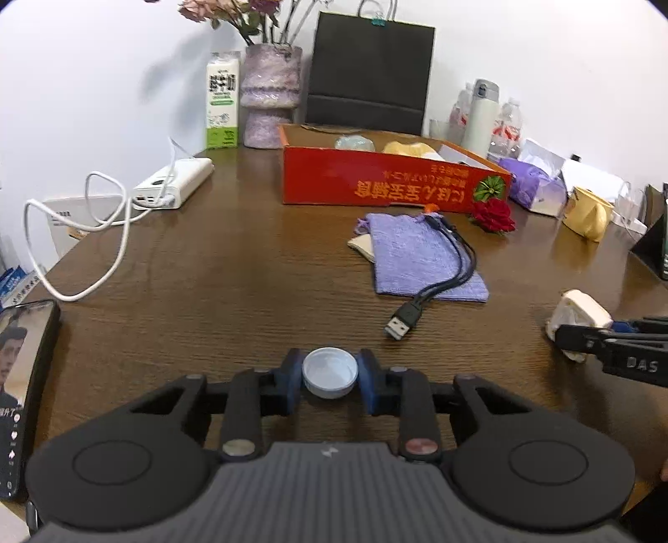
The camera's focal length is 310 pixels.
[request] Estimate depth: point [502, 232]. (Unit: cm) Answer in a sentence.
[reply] I'd estimate 35.1 cm.
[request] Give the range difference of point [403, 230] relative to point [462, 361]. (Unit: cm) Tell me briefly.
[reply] 12.0 cm farther.
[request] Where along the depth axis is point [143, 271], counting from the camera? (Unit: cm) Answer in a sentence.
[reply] Its depth is about 22.8 cm.
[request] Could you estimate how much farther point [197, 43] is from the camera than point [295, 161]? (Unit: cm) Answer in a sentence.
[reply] It's 23.1 cm deeper.
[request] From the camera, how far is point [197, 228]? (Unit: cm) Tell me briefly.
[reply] Somewhere near 29.6 cm.
